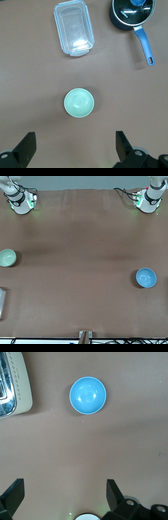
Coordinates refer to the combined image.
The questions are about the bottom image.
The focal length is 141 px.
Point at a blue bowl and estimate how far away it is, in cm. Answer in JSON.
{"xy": [87, 395], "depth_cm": 55.4}
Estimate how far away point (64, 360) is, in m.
0.54
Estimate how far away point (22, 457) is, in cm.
64.2
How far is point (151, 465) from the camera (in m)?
0.63
